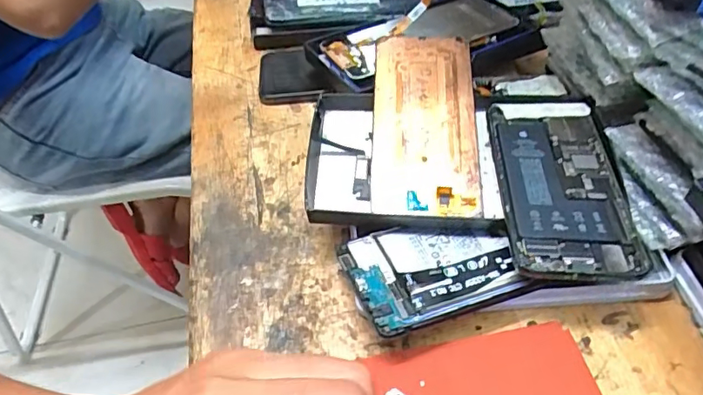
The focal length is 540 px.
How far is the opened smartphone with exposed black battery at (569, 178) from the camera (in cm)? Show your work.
Opposite edges: (553, 102), (586, 281)
True size ≈ 10.8 cm
Apparent size = √((586 − 553)² + (281 − 102)²) = 182 px
Depth = focal length × true size ÷ apparent size = 540 × 10.8 ÷ 182 = 32.0 cm
